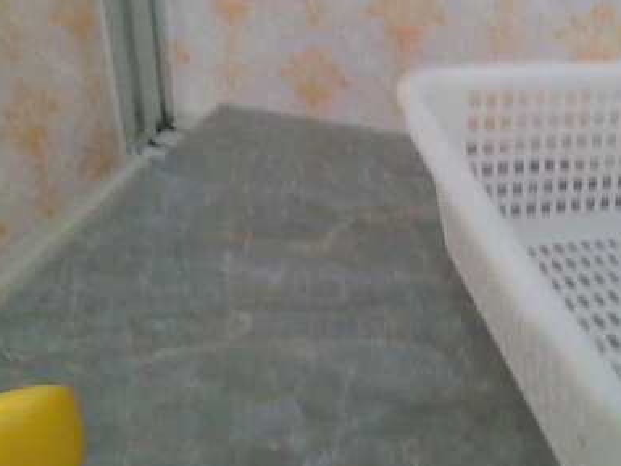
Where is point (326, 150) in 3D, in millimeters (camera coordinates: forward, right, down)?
(488, 13, -64)

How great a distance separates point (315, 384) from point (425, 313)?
0.248 feet

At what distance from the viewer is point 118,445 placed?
0.910 feet

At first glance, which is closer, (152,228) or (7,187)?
(152,228)

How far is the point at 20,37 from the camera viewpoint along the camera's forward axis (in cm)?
42.5

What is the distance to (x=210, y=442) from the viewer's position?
278 millimetres

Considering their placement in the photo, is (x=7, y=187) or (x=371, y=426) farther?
(x=7, y=187)

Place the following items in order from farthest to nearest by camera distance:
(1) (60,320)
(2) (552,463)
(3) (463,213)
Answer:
(1) (60,320), (2) (552,463), (3) (463,213)

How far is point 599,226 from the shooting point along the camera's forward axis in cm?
39.4

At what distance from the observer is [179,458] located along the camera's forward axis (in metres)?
0.272

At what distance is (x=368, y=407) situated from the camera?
0.956ft

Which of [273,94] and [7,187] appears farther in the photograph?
[273,94]

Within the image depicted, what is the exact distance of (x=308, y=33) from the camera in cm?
49.8

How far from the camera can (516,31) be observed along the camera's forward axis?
0.446 meters

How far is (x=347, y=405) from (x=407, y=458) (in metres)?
0.037

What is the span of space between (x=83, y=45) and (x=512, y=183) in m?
0.333

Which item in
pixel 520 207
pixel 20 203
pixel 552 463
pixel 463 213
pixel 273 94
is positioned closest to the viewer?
pixel 463 213

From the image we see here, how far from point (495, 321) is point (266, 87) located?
1.037 ft

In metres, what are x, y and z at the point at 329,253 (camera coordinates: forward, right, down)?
(0.384, 0.012, 0.012)

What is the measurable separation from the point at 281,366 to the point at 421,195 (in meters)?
0.178

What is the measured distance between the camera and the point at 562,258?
36.9 cm

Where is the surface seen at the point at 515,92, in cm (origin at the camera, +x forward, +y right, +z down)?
(35.5, 12.0, -8.2)

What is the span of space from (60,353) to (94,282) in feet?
0.170
